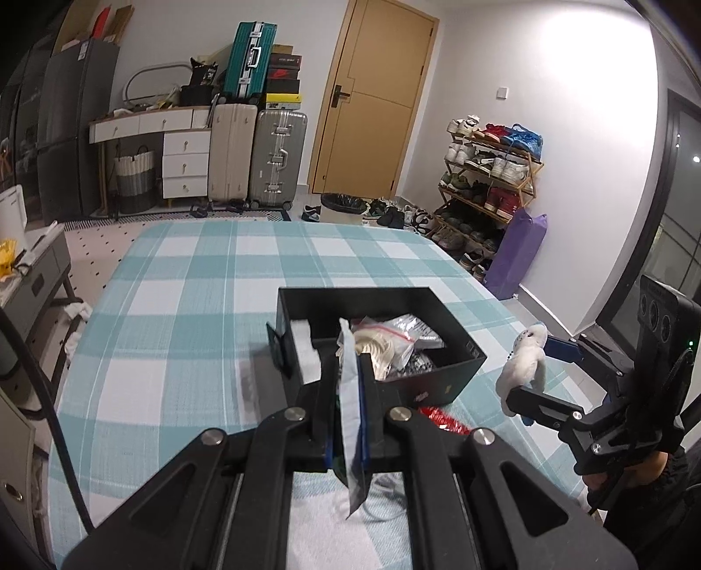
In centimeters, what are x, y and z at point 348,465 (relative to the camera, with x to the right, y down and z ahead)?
(0.0, 5.3, 7.0)

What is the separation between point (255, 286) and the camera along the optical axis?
0.355 m

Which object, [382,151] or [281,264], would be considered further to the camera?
[382,151]

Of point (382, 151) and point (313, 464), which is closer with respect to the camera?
point (313, 464)

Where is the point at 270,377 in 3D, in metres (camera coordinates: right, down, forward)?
(-0.076, 0.082, 0.243)

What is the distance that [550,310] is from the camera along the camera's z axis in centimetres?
125.0

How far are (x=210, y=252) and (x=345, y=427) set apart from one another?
413mm

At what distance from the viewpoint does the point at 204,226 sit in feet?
1.555

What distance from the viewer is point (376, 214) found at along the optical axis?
2.005 m

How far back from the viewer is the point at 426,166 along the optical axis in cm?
221.1

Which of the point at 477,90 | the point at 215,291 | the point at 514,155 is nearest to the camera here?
the point at 215,291

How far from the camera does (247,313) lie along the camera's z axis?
0.309 meters

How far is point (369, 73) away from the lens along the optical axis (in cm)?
176.1

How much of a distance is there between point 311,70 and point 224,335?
226.8 cm

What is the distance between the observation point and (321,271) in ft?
1.395

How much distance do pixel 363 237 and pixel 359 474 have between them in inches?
21.19

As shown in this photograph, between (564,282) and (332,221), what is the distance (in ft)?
4.367

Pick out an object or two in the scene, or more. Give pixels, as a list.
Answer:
- pale coiled cord (381, 344)
